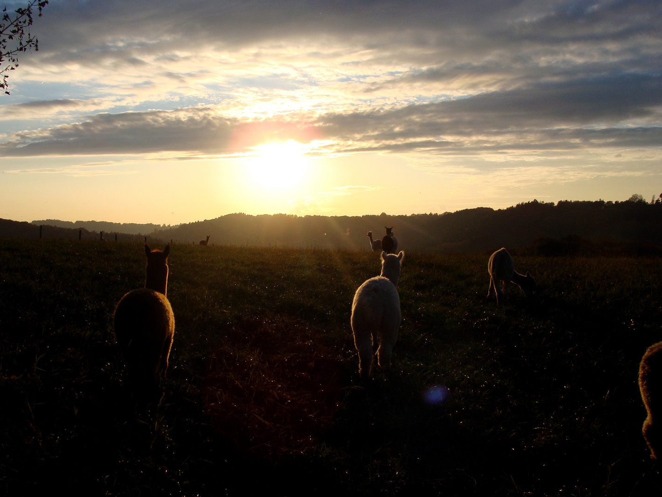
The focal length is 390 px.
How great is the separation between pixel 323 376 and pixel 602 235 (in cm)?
5254

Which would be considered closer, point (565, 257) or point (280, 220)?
point (565, 257)

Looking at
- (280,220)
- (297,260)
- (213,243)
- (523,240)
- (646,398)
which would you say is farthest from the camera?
(280,220)

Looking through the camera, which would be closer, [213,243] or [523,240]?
[213,243]

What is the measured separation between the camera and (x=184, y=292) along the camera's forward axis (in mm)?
9289

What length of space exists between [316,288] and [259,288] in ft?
5.15

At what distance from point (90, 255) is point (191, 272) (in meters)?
3.51

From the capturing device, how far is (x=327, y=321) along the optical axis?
28.6 feet

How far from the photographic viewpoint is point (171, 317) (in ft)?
17.6

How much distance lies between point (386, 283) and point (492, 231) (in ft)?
180

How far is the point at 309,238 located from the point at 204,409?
140 feet

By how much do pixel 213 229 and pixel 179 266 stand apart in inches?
2492

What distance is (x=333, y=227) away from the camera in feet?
197

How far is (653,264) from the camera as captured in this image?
14574mm

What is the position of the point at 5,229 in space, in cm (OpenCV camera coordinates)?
(-3919, -226, 4731)

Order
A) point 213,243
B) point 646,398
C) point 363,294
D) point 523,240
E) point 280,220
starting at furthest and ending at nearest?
point 280,220 → point 523,240 → point 213,243 → point 363,294 → point 646,398

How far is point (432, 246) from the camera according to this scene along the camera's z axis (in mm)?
47816

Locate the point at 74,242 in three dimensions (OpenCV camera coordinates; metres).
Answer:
(-9.73, -0.22, 14.88)

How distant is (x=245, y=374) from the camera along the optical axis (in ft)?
19.7

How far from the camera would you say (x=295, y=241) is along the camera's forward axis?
43322 millimetres

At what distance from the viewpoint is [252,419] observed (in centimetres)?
485

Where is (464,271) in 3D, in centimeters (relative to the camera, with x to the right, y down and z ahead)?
(462, 82, 1361)
